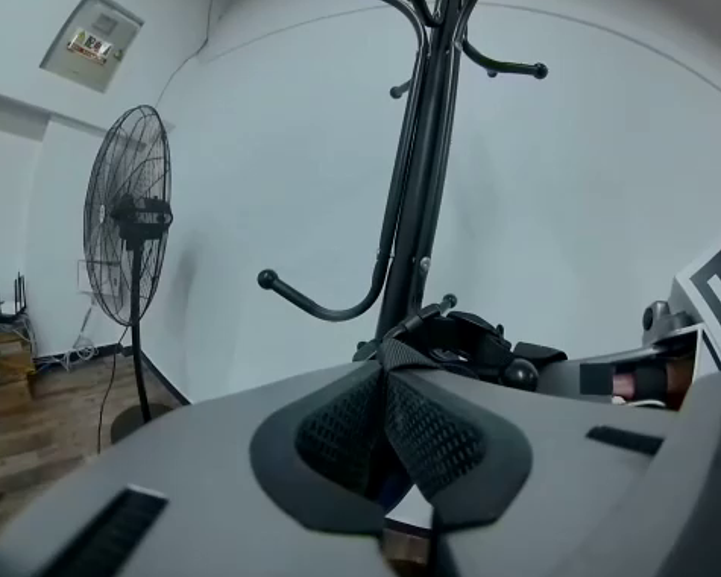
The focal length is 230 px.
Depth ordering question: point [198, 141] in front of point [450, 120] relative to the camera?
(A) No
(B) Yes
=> A
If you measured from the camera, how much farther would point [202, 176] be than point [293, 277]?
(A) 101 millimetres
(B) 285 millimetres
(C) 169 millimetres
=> C
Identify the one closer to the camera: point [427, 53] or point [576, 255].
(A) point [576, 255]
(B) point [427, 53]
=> B
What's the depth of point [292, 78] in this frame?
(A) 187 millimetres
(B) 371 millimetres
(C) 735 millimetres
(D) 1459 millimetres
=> C
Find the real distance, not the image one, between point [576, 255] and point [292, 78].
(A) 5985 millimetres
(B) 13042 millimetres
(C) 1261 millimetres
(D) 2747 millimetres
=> C
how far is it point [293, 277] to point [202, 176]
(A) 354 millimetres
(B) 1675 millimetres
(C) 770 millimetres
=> C
